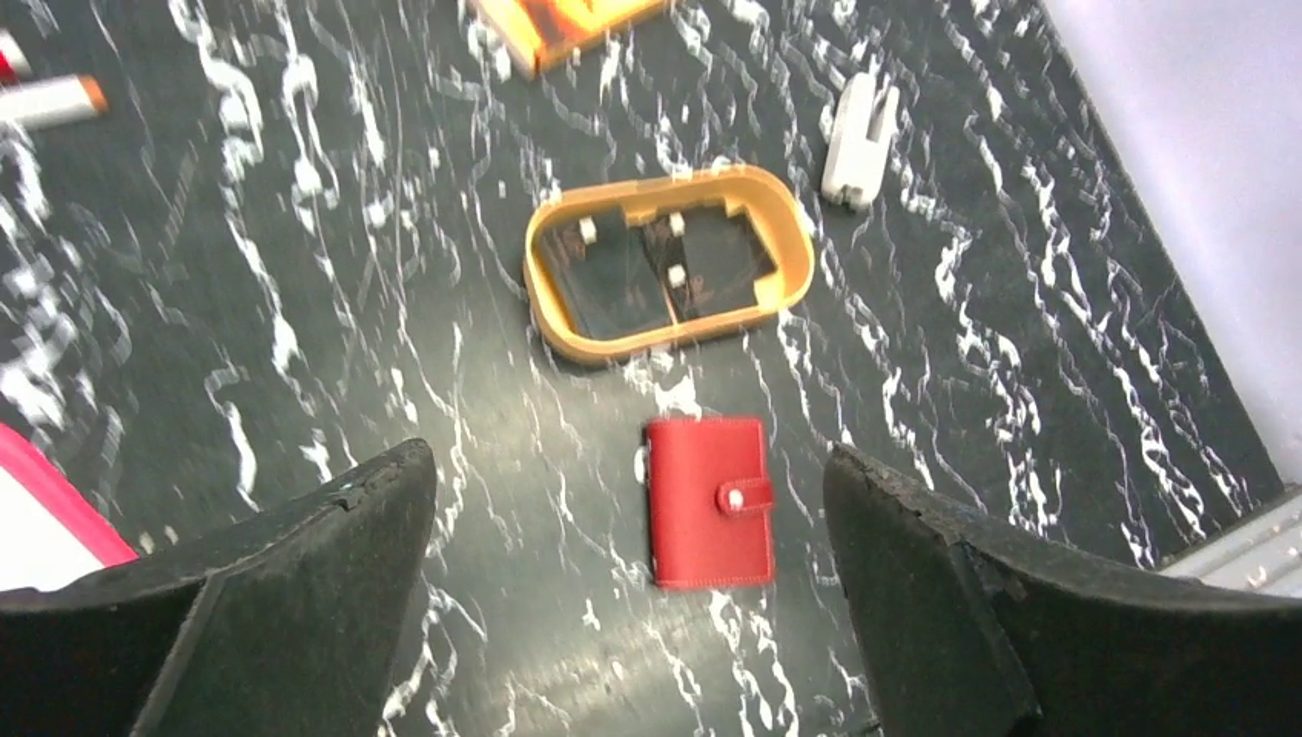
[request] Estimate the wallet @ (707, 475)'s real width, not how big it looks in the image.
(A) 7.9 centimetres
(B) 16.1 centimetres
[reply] (A) 7.9 centimetres
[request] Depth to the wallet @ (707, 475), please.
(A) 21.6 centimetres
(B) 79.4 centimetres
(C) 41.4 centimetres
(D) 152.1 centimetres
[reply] (C) 41.4 centimetres
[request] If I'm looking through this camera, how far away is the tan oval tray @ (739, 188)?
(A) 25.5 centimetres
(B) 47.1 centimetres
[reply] (B) 47.1 centimetres
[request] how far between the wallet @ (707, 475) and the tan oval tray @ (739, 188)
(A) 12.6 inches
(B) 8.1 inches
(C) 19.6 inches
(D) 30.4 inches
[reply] (B) 8.1 inches
